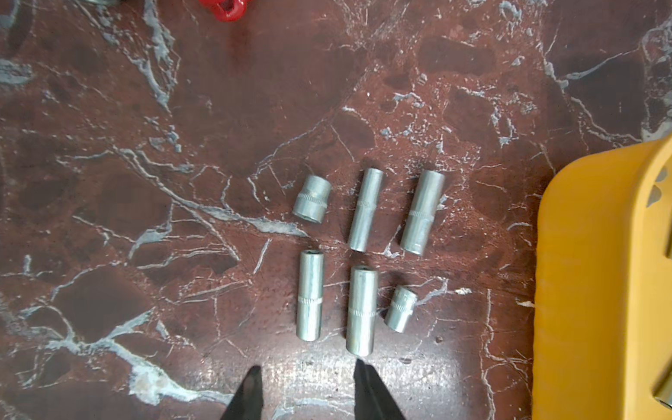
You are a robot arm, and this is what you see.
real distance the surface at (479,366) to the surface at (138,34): 29 centimetres.
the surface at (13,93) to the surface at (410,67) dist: 23 centimetres.
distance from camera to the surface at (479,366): 21 centimetres.
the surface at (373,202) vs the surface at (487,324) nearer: The surface at (373,202).
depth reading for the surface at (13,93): 14 centimetres.
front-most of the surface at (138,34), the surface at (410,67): The surface at (138,34).
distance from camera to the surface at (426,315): 20 centimetres.
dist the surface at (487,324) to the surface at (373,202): 12 centimetres.
